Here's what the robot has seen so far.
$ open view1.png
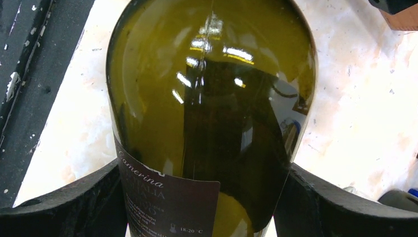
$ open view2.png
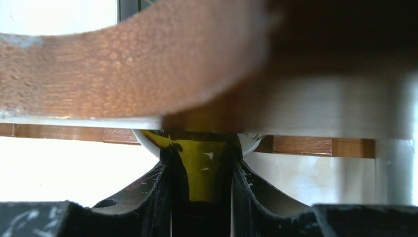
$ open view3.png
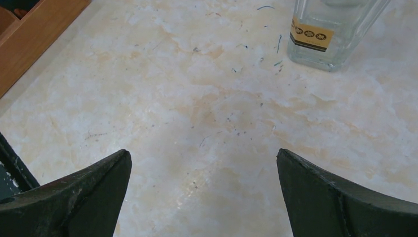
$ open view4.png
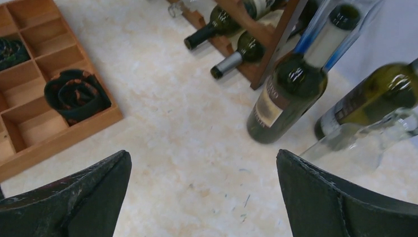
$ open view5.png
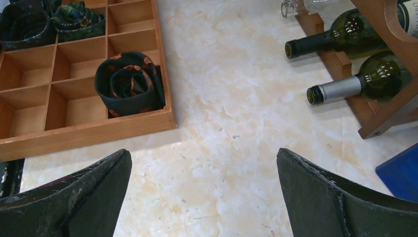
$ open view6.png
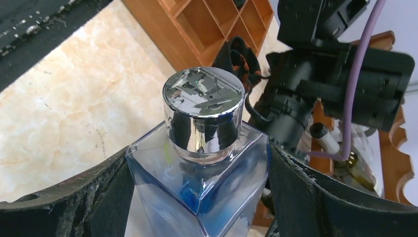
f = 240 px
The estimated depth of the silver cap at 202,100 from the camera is ten centimetres.
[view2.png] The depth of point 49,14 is twenty-two centimetres.
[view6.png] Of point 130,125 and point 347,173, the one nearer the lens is point 130,125.
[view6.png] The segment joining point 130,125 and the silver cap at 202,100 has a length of twenty-two centimetres.
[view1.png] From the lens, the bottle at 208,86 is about six centimetres away.
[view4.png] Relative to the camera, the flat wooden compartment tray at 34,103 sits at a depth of forty-three centimetres.
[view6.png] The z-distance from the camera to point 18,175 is twenty-one centimetres.
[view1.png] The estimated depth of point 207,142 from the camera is six centimetres.
